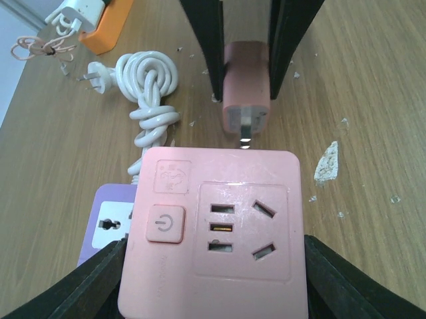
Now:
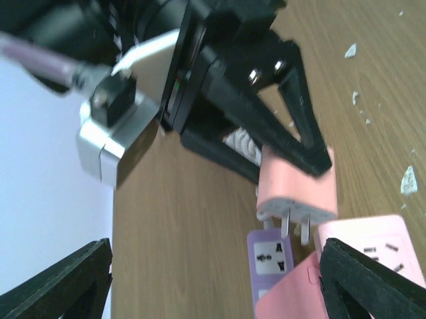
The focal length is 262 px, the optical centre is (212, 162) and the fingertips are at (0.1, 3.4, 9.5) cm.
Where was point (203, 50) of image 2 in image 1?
out of view
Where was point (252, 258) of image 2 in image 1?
[93, 222]
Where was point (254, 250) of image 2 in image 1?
[100, 210]
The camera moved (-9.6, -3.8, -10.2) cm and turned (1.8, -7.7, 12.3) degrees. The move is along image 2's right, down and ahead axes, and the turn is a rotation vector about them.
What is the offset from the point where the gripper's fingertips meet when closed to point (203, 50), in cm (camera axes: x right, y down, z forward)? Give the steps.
Same point in image 1: out of view, so can't triangulate
Estimated depth ≈ 12.5 cm
Right of the camera = (x - centre x) · depth / focal length = (203 - 212) · 12.5 / 262 = -0.4 cm
Down from the camera = (y - centre y) · depth / focal length = (50 - 162) · 12.5 / 262 = -5.3 cm
Offset = (right, down, depth) - fingertips = (-0.4, -5.3, 12.5) - (0.1, 3.4, 9.5) = (-0.5, -8.7, 3.0) cm
Between the fingers? no
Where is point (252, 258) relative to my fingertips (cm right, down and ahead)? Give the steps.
Same point in image 1: (93, 222)
Lens distortion: small
With the camera's turn undone = (93, 222) rotated by (-1.8, 7.7, -12.3) degrees = (148, 247)
Parallax in x = 148 - 252 = -104 px
Pixels from centre = 148 - 212 = -64 px
Depth = (focal length · move right - pixels from centre · move ahead) / parallax = (262 · (-9.6) - (-64) · (-10.2)) / (-104) = (-2515.2 - 652.8) / (-104) = -3168 / (-104) = 30.5 cm
Right of the camera ≈ 4.8 cm
Down from the camera ≈ 11.3 cm
Offset = (right, down, depth) - fingertips = (4.8, 11.3, 30.5) - (0.1, 3.4, 9.5) = (4.7, 7.9, 21.0) cm
Between the fingers? no
